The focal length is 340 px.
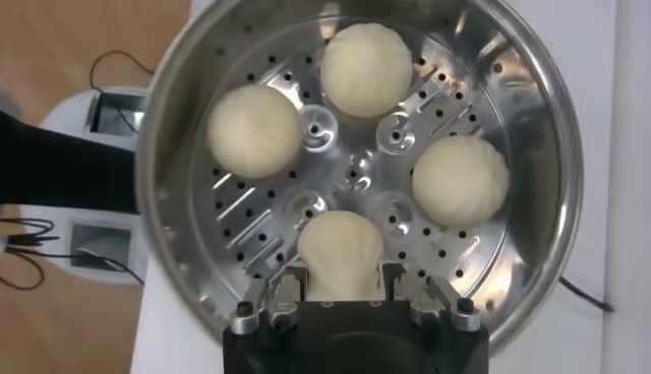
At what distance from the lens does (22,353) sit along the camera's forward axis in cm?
111.9

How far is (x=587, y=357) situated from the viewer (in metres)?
0.42

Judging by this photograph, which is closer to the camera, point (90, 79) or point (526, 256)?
point (526, 256)

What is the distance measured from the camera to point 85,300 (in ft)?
3.70

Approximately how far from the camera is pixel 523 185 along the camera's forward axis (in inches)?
9.99

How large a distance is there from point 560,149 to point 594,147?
0.29 metres

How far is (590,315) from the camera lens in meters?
0.42

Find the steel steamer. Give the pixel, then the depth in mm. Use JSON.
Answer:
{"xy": [549, 122], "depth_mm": 234}

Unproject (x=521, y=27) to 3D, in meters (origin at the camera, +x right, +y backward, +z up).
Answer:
(0.135, -0.231, 0.115)

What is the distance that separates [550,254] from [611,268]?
12.22 inches

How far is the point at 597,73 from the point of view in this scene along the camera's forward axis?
449 millimetres

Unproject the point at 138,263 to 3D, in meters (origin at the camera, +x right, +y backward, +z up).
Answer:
(-0.520, -0.913, -0.193)

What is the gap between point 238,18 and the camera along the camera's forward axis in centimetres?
25.3

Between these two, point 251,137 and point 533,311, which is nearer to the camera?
point 533,311

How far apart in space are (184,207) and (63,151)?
0.64 meters

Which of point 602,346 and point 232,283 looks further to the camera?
point 602,346

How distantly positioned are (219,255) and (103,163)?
68.6 cm

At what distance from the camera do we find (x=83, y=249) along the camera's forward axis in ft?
2.99
